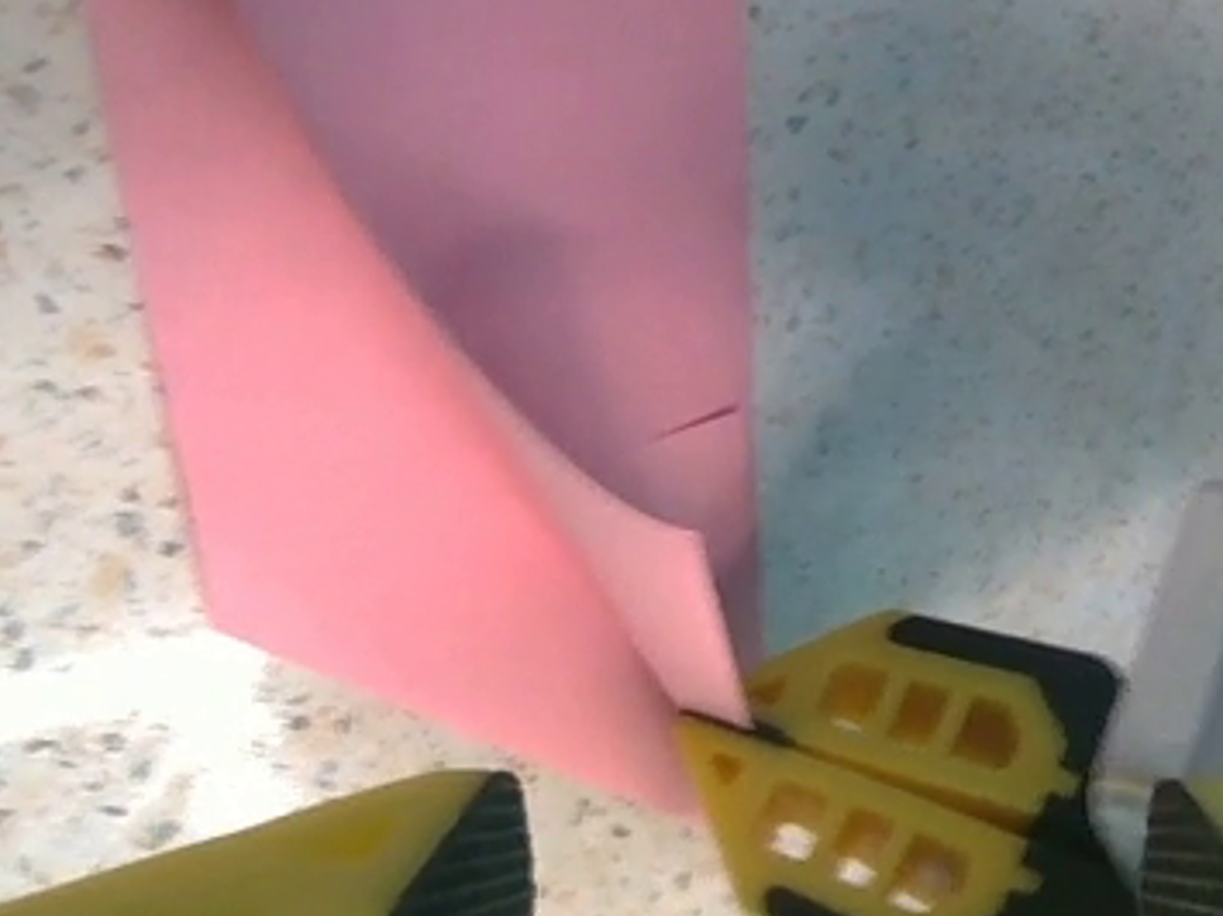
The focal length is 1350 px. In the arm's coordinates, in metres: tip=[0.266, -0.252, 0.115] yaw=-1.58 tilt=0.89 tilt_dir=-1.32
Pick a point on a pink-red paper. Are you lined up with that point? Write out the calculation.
Pink-red paper: at (422, 39)
Spot straight below the gripper: (167, 480)
Error right in the picture ≈ 0.039 m
Error up in the picture ≈ 0.050 m
Picture right, in the arm's axes = (cos(yaw), sin(yaw)) = (cos(-1.58), sin(-1.58)) = (-0.009, -1.000)
Picture up, in the arm's axes = (-sin(yaw), cos(yaw)) = (1.000, -0.009)
Move = error right × picture right + error up × picture up = 0.039 × (-0.009, -1.000) + 0.050 × (1.000, -0.009) = (0.050, -0.039) m
New position = tip + move = (0.266, -0.252) + (0.050, -0.039) = (0.316, -0.291) m
Length of the move = √(0.050² + (-0.039)²) = 0.063 m
Lined up (within 0.02 m)? 0.063 ≥ 0.02, so no
